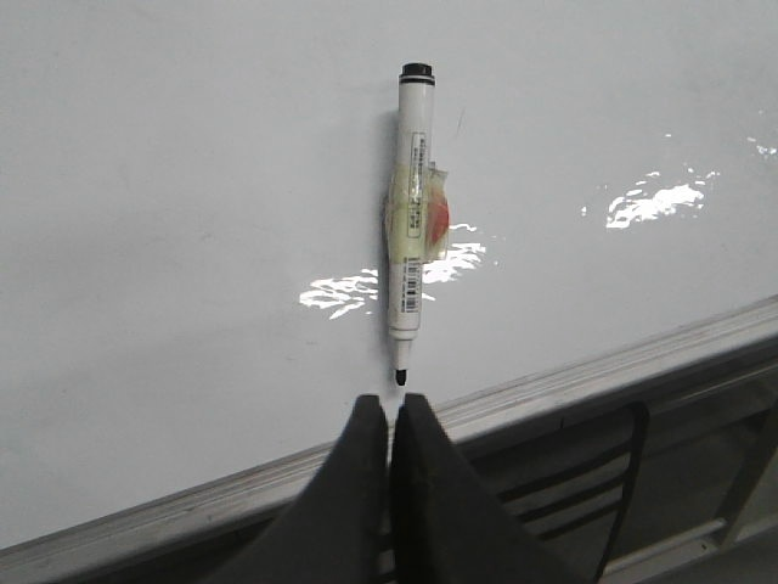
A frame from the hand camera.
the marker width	0.015 meters
